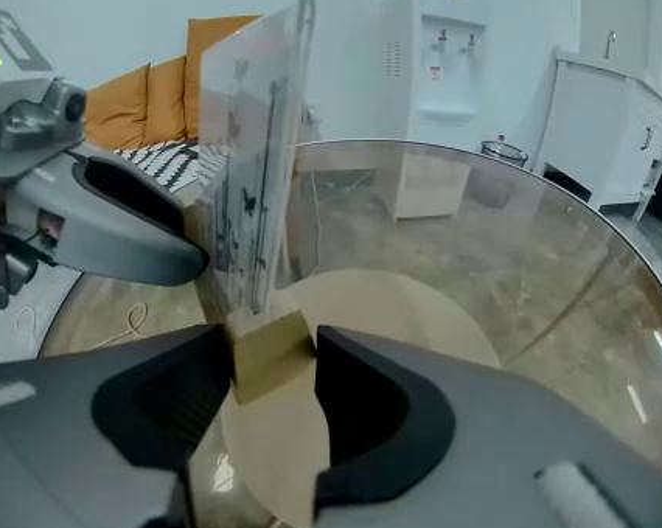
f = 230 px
depth from camera for the spot at pixel [397, 205]
Measure in millimeters. Format: JSON
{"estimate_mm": 425}
Which is closer to where the photo was taken from, the spot at pixel [317, 70] or the spot at pixel [157, 230]? Format: JSON
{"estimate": "spot at pixel [157, 230]"}
Which one is closer to the lens, the spot at pixel [317, 129] or the spot at pixel [451, 280], in this image? Format: JSON
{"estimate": "spot at pixel [451, 280]"}
How far away from the viewer does the spot at pixel [104, 41] sit? Measure in millimeters. Format: JSON
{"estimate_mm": 405}
